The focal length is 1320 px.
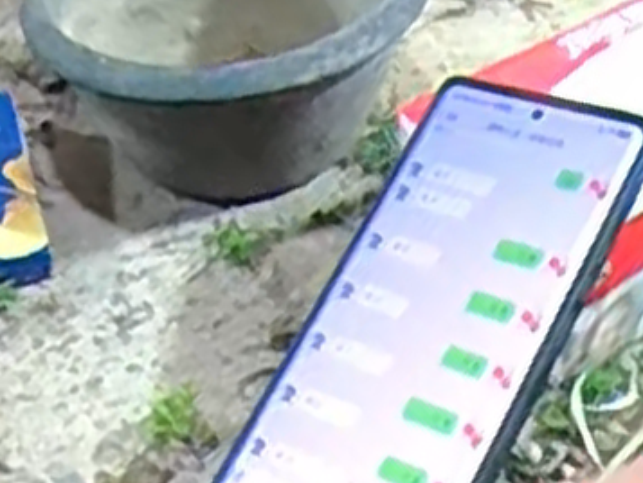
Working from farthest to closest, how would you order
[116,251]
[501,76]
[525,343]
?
1. [116,251]
2. [501,76]
3. [525,343]

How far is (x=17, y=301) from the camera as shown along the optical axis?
1.564 feet

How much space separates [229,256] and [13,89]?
0.141 metres

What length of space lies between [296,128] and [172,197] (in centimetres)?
6.5

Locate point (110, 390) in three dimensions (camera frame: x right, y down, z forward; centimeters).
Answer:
(-7.2, 5.1, 44.8)

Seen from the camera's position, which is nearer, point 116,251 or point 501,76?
point 501,76

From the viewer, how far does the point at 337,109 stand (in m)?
0.481

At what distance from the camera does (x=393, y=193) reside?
16.33 inches

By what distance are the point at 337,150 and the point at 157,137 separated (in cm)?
8.0

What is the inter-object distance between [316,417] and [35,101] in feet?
0.783

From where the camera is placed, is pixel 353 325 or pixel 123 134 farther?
pixel 123 134

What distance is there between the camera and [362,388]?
38.8 centimetres

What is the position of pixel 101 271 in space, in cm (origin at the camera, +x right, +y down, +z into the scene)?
(-8.1, 1.1, 48.6)

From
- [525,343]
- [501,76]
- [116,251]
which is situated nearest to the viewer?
[525,343]

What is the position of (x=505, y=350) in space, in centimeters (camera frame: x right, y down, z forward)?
(5.2, 3.1, 37.5)

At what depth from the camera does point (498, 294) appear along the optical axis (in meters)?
0.385

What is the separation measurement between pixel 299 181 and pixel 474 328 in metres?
0.150

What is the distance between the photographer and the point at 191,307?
0.473 metres

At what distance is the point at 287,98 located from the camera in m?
0.463

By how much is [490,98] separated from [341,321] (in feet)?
0.284

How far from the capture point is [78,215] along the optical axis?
0.512m

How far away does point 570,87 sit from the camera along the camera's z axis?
0.431 m
